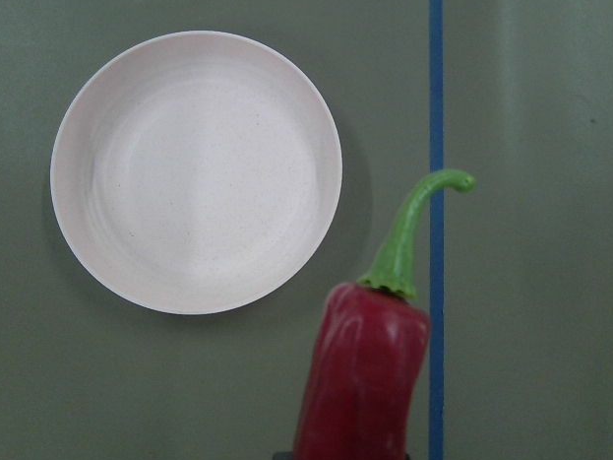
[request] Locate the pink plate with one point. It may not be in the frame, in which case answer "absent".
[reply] [195, 170]
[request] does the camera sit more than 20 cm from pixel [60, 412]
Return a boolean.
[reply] True
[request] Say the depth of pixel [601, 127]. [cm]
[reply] 34.4
